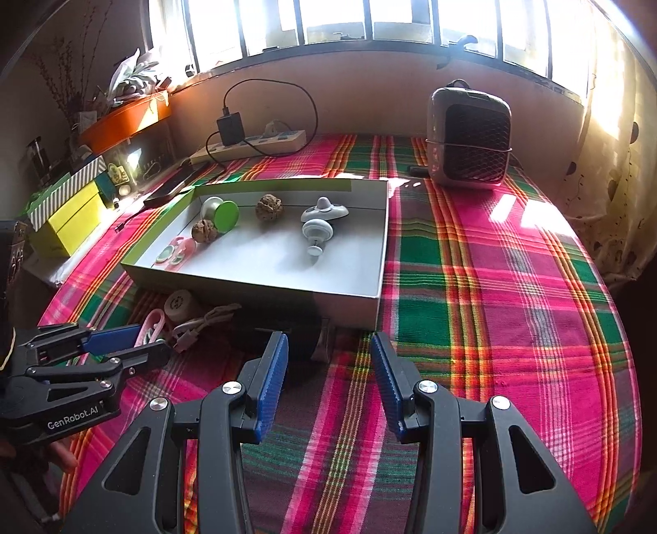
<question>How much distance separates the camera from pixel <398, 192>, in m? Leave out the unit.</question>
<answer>0.285</answer>
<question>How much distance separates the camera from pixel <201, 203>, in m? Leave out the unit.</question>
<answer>0.299</answer>
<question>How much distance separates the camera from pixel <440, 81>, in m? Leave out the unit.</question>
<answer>0.354</answer>
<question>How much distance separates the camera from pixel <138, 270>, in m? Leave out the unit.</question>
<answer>0.184</answer>
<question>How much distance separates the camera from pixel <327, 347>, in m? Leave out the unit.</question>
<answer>0.144</answer>
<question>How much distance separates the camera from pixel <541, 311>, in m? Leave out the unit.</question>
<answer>0.149</answer>
